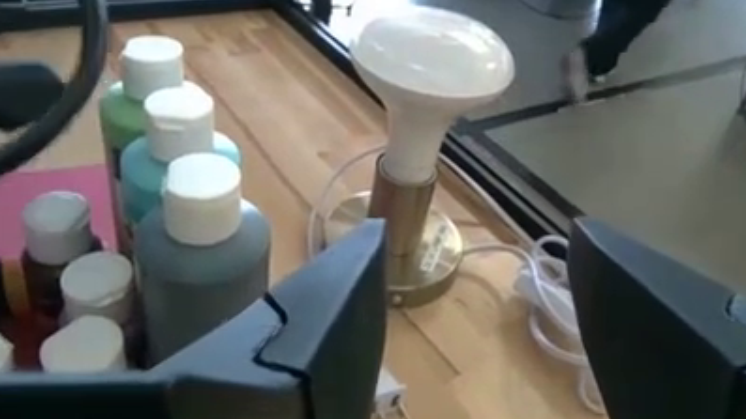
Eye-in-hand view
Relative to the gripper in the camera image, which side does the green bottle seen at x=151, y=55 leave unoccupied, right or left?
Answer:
Right
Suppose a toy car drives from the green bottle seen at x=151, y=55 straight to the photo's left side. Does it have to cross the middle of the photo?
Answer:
No
